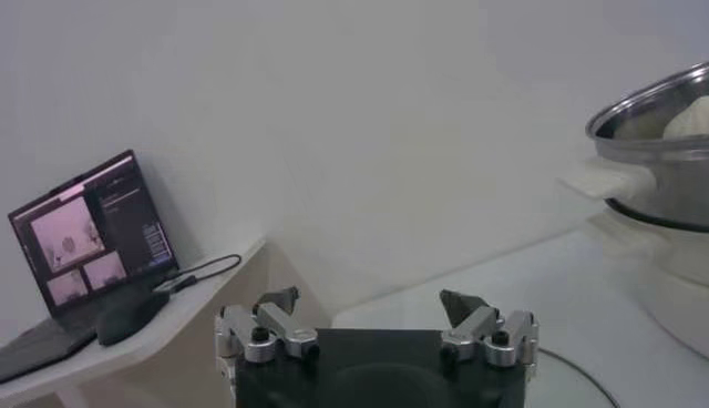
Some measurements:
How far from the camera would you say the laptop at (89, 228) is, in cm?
Estimated at 75.1cm.
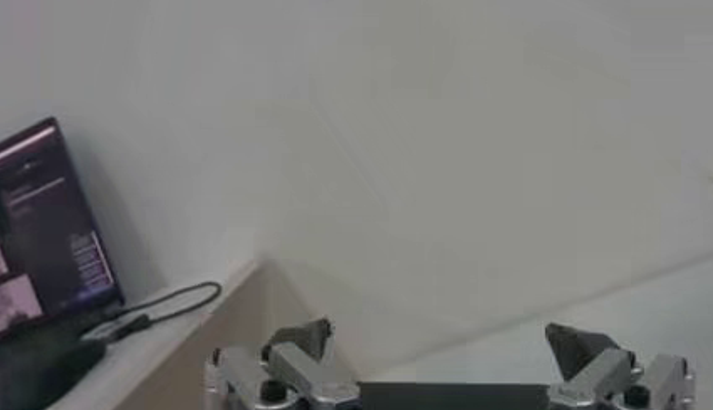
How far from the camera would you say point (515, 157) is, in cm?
Estimated at 61.4cm.
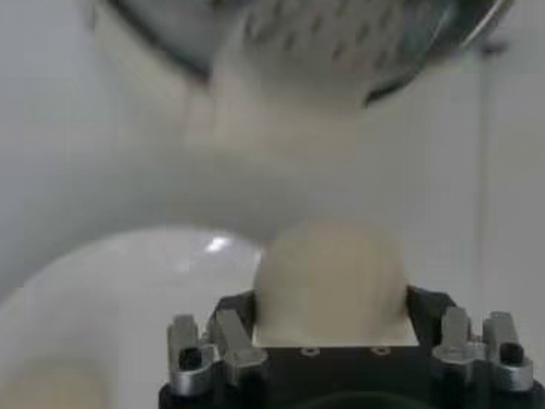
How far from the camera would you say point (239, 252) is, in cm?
Estimated at 45.0cm.
